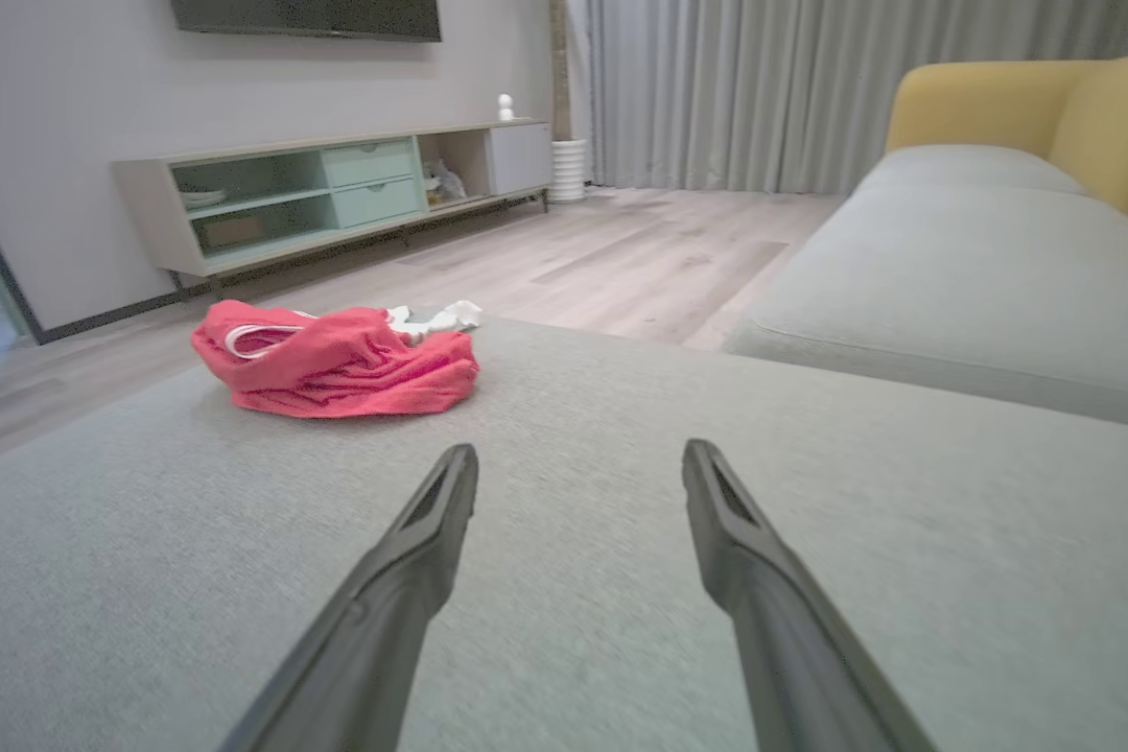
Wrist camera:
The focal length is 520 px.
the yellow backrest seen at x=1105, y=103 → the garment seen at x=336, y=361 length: 217.3 centimetres
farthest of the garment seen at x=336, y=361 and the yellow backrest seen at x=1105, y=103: the yellow backrest
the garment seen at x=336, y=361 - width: 7.3 centimetres
